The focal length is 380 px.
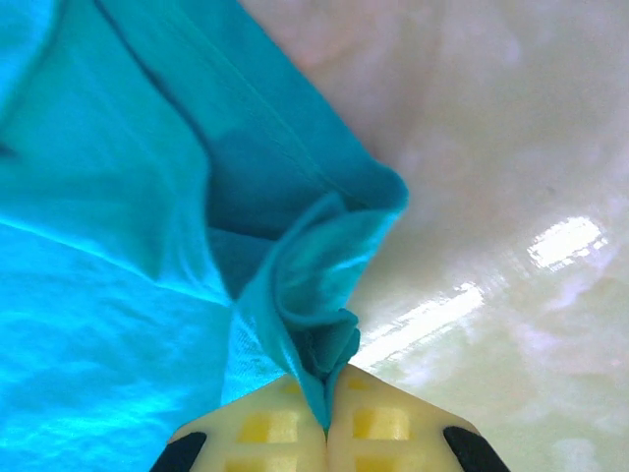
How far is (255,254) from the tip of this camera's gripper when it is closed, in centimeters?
4.4

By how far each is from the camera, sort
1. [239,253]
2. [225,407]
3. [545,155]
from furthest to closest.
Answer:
[239,253]
[545,155]
[225,407]

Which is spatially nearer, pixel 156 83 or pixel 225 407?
pixel 225 407

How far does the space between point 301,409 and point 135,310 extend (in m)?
0.092

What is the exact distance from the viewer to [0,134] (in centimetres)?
12.1

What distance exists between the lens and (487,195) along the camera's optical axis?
0.100m

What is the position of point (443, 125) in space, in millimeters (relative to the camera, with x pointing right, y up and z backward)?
(32, 28, -97)

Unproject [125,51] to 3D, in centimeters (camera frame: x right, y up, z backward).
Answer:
(-5.4, 5.2, -10.7)

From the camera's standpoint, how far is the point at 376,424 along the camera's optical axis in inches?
2.83

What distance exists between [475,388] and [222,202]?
3.86 inches

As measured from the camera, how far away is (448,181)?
10.1 centimetres

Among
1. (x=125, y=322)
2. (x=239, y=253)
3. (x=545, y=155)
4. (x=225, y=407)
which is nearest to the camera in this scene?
(x=225, y=407)

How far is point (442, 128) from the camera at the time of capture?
97 millimetres

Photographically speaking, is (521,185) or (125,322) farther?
(125,322)

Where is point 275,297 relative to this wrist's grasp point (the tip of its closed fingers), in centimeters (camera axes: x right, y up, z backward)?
(-1.3, 2.1, -0.7)

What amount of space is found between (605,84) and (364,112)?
0.182ft

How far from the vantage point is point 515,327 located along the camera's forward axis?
11.1cm

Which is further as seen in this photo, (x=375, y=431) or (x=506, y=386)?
(x=506, y=386)

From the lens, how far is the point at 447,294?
11.2 centimetres

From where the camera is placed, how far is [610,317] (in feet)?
0.340

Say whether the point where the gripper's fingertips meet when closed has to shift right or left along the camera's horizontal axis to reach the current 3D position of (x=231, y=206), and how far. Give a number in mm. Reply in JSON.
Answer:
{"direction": "left", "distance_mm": 27}

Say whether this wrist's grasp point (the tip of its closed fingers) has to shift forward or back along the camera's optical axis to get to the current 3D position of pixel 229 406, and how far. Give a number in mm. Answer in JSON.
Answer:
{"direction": "back", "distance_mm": 21}

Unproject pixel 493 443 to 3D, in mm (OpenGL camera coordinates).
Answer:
(59, -69, -126)

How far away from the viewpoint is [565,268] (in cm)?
10.2

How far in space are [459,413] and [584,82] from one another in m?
0.102

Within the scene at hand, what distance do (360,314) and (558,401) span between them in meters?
0.066

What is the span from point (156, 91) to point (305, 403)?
92mm
